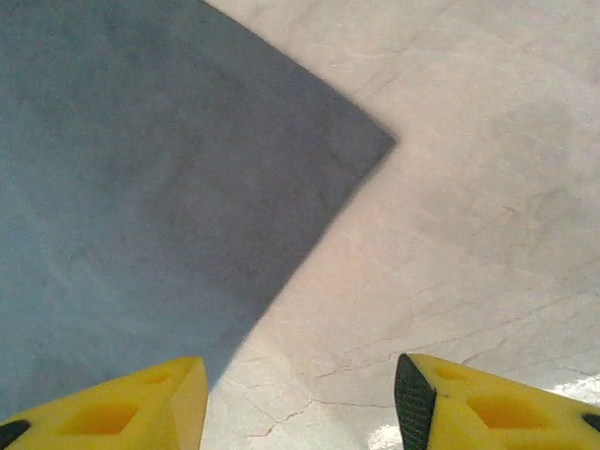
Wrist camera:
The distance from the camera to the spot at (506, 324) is 18 cm.
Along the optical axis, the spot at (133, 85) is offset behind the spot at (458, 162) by 8 cm.
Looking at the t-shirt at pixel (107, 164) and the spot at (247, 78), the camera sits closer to the spot at (247, 78).
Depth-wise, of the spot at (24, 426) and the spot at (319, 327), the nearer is the spot at (24, 426).
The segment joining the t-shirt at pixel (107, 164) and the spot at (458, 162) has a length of 23 cm.
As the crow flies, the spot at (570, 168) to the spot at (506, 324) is 7 cm.
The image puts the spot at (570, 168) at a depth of 16 cm.
